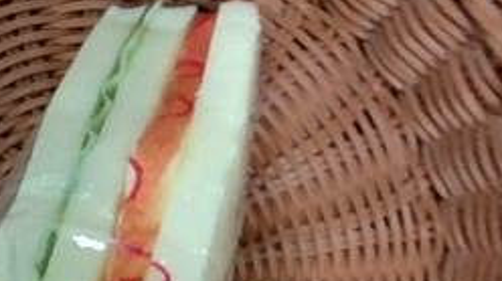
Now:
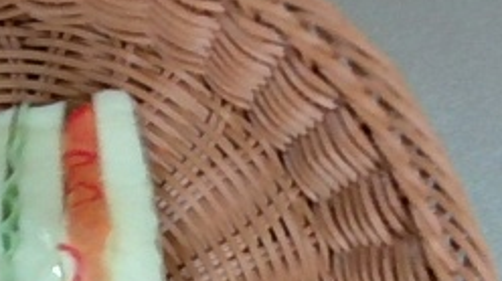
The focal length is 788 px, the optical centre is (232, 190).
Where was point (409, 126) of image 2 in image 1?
out of view
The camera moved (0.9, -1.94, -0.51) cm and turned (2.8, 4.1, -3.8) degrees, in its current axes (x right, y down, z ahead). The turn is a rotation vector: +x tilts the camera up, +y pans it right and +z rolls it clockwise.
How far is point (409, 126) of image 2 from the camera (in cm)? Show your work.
Same point in image 1: out of view, so can't triangulate
Depth ~ 20.5 cm
